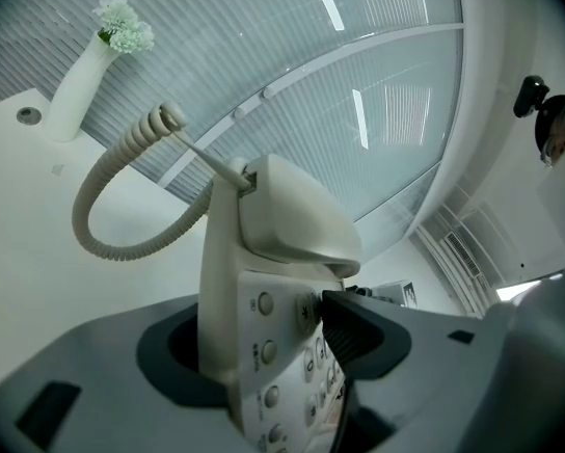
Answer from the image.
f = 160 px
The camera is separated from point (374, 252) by 229 cm.
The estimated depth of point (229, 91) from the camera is 31 cm.
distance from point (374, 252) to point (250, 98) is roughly 261 cm
